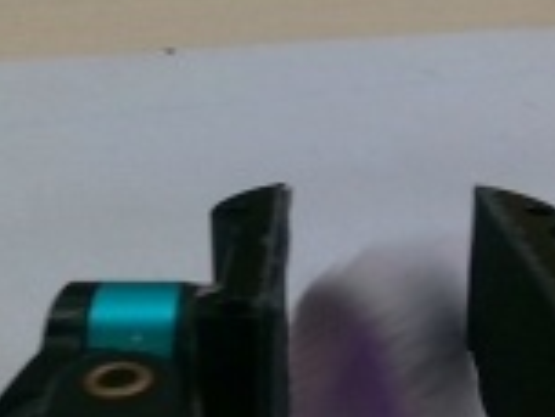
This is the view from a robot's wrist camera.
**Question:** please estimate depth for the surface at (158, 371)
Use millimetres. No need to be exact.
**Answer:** Maybe 70 mm.

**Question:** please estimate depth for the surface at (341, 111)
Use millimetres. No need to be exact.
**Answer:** Maybe 248 mm.

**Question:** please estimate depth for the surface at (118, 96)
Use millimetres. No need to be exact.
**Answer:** Maybe 229 mm.

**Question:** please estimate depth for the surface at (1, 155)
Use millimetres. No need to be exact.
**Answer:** Maybe 207 mm.

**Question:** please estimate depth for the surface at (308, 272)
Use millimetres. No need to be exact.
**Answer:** Maybe 203 mm.

